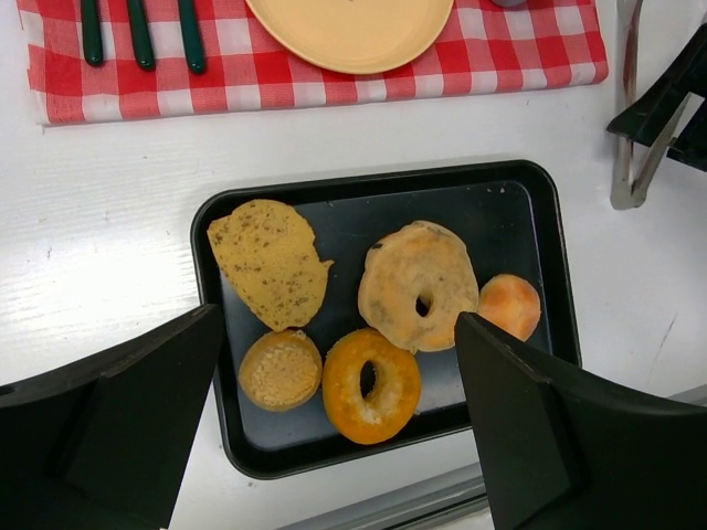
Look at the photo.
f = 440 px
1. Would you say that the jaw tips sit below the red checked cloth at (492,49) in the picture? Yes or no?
Yes
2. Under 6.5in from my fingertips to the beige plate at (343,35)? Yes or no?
No
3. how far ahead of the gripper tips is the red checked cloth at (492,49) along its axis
Around 35.1cm
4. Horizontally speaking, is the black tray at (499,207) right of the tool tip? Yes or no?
Yes
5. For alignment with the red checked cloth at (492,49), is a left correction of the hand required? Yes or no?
No
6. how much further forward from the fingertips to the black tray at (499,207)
Around 24.0cm
